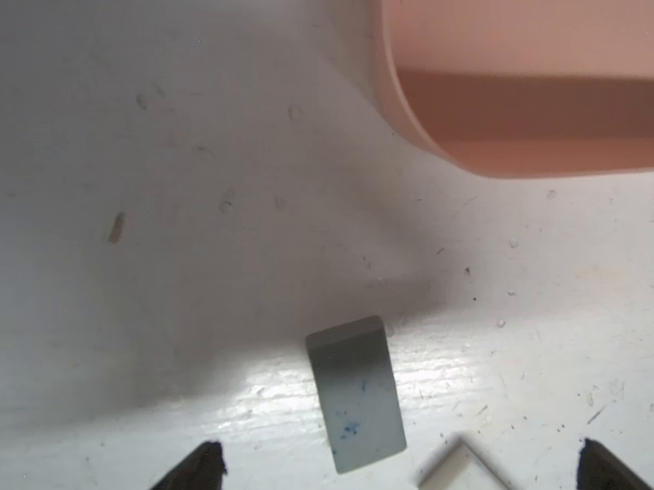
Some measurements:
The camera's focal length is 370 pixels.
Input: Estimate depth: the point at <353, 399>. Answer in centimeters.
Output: Roughly 11.7 cm
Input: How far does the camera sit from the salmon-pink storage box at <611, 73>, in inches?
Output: Roughly 4.4 in
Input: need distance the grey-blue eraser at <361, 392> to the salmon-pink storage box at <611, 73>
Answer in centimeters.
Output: Roughly 13.2 cm
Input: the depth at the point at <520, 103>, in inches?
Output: Roughly 4.4 in
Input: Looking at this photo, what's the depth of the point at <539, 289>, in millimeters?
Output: Roughly 126 mm
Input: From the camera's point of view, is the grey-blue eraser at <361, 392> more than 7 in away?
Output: No
